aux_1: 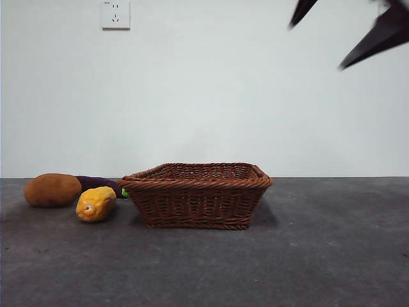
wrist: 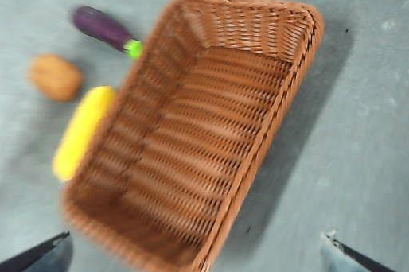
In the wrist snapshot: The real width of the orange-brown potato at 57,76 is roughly 3 inches.
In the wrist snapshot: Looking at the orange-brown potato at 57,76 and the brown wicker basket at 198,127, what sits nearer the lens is the brown wicker basket.
